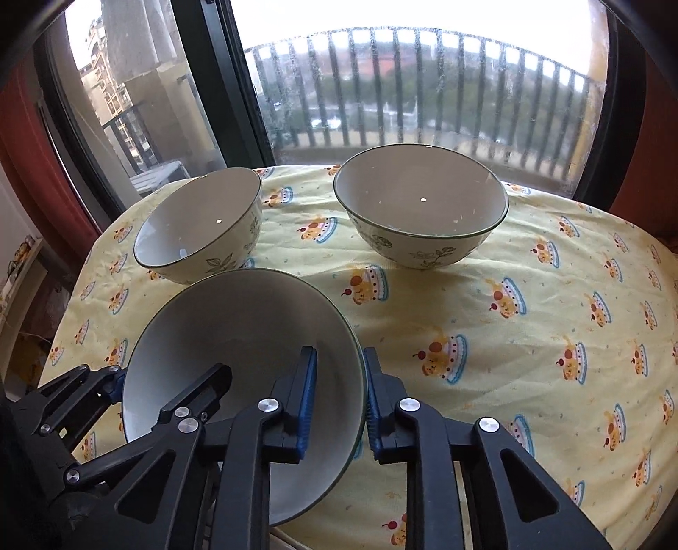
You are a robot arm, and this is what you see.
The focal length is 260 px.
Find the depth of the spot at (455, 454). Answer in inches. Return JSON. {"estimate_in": 2.4}
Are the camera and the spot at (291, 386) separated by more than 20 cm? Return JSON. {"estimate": false}
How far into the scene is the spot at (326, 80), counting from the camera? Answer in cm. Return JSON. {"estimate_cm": 35.8}
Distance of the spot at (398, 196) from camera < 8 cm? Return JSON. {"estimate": false}
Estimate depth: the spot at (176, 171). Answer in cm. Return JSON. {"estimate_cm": 115.8}
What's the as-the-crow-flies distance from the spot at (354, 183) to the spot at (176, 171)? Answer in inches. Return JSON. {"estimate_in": 57.4}
